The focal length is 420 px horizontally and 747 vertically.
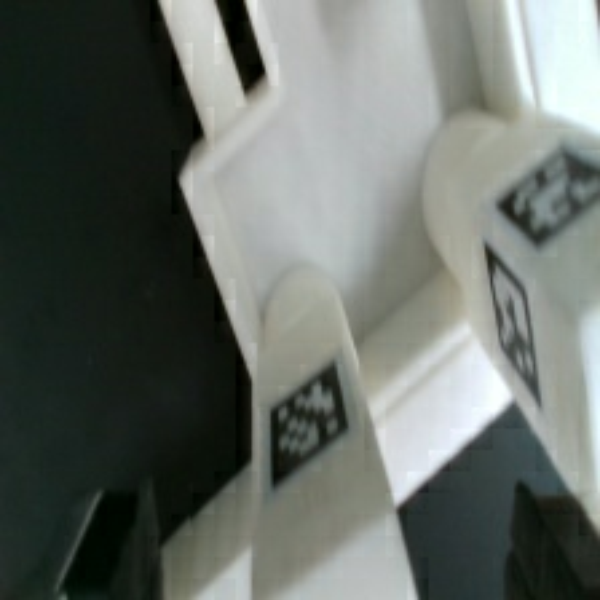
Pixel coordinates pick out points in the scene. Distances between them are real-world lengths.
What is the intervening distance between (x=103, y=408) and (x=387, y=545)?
0.126 m

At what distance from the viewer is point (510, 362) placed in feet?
0.382

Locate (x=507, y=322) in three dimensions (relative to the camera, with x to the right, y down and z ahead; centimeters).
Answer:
(5.3, 0.4, 11.2)

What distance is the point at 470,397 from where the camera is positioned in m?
0.147

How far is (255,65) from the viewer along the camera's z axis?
14.5 cm

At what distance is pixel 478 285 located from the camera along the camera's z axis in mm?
126

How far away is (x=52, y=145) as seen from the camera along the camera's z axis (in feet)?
0.472

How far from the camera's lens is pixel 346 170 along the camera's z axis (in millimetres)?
154

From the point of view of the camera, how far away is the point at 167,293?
0.158 meters

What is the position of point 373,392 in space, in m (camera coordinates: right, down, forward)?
(0.024, 0.019, 0.146)

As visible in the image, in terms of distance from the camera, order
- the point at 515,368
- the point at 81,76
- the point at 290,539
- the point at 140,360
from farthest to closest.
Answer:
the point at 140,360 → the point at 81,76 → the point at 515,368 → the point at 290,539

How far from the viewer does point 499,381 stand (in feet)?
0.482

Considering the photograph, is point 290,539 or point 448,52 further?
point 448,52

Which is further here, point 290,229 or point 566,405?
point 290,229

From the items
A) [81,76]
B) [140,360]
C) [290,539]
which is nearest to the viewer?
[290,539]

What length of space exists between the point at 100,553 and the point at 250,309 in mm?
84

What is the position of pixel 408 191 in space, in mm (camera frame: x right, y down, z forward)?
(39, -22, 158)

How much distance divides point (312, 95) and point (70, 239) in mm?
90

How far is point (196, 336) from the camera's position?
0.163 metres

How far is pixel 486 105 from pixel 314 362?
8.6 cm

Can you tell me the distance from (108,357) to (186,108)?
6.2cm

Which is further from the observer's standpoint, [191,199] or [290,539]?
[191,199]

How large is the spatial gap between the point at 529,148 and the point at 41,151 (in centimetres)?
15.4
